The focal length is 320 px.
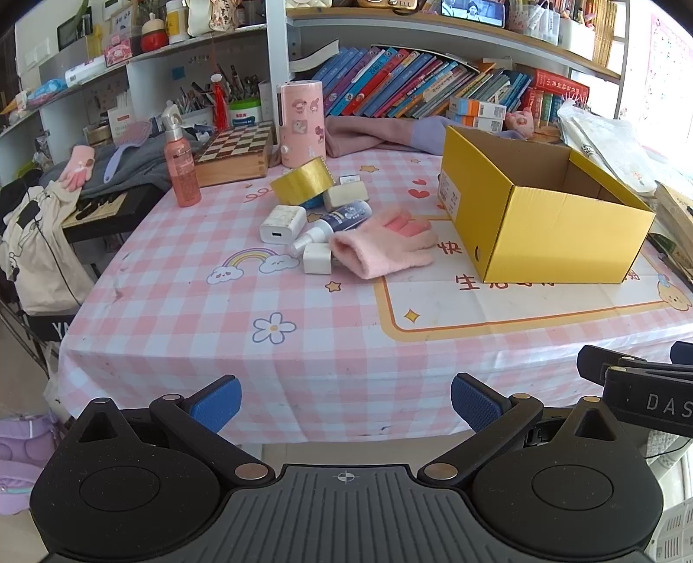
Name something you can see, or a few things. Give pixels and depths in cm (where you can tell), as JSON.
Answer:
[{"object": "larger white charger", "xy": [283, 224], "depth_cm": 36.7}, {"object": "small white charger block", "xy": [317, 259], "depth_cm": 32.8}, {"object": "pink fuzzy glove", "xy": [386, 247], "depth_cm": 34.6}, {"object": "pale eraser-like block", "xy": [345, 196], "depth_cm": 40.7}, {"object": "small spray bottle", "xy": [334, 225]}]

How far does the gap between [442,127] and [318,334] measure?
1.934 feet

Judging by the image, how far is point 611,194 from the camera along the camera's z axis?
1.105ft

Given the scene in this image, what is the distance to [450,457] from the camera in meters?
0.065

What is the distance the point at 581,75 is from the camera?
700mm

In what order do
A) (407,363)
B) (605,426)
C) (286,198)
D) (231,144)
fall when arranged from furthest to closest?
(231,144)
(286,198)
(407,363)
(605,426)

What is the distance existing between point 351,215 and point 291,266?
9.5 cm

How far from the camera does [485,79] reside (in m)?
0.643

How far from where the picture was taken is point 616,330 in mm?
279

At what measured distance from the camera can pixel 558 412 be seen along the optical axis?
0.082 m

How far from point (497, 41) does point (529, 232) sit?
28.42 inches

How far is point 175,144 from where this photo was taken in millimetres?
404

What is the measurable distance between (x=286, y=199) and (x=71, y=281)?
54.1 cm

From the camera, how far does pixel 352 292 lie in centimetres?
32.4

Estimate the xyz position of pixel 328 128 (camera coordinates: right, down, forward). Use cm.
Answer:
(-4.3, -36.6, 62.7)

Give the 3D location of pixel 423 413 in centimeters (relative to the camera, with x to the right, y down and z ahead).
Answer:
(8.4, 12.7, 33.7)

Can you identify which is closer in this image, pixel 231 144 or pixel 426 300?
pixel 426 300

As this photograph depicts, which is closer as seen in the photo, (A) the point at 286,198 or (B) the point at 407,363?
(B) the point at 407,363
